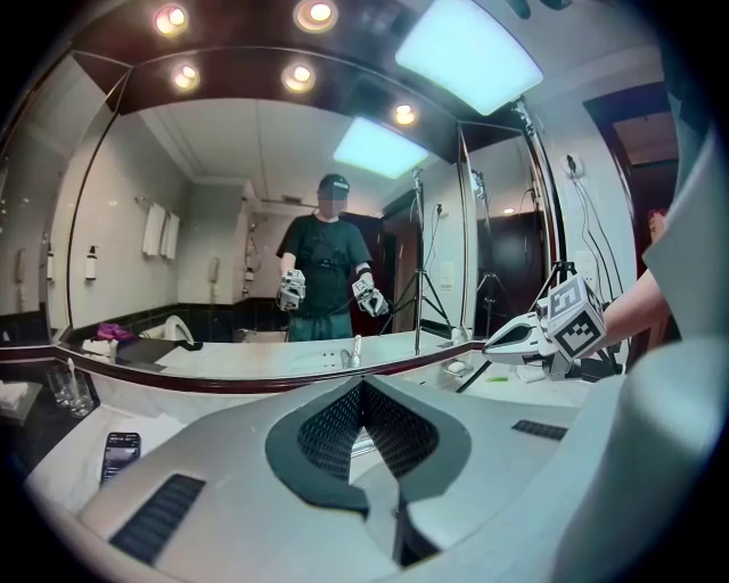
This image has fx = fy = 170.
Q: When you look at this picture and think about how far things are from the camera, which would you say is nearer, the spot at pixel column 501, row 305 or the spot at pixel column 271, row 309?
A: spot at pixel column 501, row 305
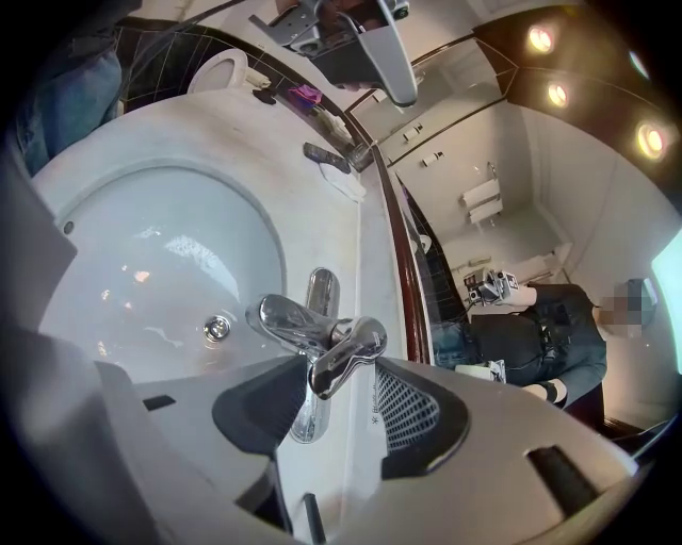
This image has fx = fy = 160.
Q: When you look at this picture and think about how far things are from the camera, which would you say is nearer, the spot at pixel column 413, row 317 or the spot at pixel column 391, row 136?
A: spot at pixel column 413, row 317
